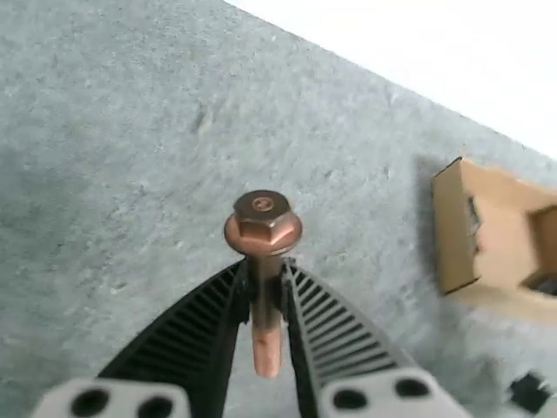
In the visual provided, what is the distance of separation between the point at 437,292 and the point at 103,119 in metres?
0.35

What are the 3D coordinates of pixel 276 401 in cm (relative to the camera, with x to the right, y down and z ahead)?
(-0.1, 14.3, 29.3)

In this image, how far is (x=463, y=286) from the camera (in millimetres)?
366

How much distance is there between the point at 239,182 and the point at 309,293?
0.883 feet

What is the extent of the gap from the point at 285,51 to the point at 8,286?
0.37 m

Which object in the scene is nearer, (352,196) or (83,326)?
(83,326)

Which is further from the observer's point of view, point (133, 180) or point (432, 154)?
point (432, 154)

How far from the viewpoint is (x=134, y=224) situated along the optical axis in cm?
32.5

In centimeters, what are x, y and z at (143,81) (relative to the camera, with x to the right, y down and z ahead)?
(-13.5, -12.7, 39.3)

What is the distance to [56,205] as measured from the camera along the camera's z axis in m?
0.31

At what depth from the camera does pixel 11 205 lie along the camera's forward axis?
304mm

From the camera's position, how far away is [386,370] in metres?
0.08

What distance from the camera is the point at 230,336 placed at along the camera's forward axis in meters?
0.10

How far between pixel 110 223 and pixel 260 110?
19.5 centimetres

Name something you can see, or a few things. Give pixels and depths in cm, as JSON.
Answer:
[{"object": "copper bolt", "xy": [264, 244], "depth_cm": 11.0}]

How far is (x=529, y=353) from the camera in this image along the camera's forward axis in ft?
1.24

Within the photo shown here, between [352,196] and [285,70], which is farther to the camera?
[285,70]

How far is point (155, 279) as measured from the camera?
1.014 feet
